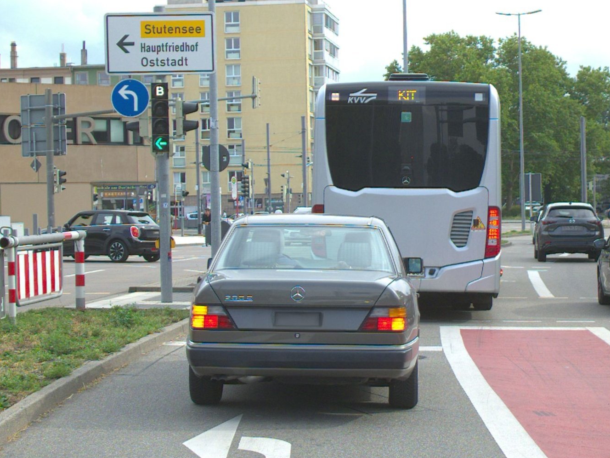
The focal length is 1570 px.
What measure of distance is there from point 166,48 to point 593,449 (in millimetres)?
15706

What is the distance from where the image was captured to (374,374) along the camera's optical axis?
10.4 m

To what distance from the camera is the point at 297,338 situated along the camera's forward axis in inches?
412

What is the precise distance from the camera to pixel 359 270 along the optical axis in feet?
36.6

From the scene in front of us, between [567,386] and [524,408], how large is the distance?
5.62 feet

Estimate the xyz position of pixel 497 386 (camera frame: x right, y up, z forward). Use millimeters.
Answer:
(1645, -1330, 13425)

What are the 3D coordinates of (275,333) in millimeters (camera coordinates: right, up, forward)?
(-195, -690, 10513)

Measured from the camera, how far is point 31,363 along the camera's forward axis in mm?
13912

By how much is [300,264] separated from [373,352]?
2304 mm

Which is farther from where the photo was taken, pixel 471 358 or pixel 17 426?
pixel 471 358

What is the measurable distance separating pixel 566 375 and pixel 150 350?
4.04 metres

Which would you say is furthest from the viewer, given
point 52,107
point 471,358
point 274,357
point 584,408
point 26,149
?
point 26,149

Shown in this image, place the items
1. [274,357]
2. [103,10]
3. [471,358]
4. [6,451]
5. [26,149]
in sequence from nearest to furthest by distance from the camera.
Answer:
[6,451], [274,357], [471,358], [103,10], [26,149]

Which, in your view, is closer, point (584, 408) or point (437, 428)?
point (437, 428)

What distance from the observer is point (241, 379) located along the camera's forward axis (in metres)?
10.5

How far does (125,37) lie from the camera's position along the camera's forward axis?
24450mm

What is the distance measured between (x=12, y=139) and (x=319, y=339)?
6440 centimetres

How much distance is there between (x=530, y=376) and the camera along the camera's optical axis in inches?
563

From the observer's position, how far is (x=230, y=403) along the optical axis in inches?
462

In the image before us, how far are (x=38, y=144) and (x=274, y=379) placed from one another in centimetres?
6495

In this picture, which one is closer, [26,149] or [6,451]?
[6,451]

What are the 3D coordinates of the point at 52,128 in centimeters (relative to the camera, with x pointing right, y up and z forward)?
(-978, 386, 6106)

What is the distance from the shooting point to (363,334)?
10.5 m
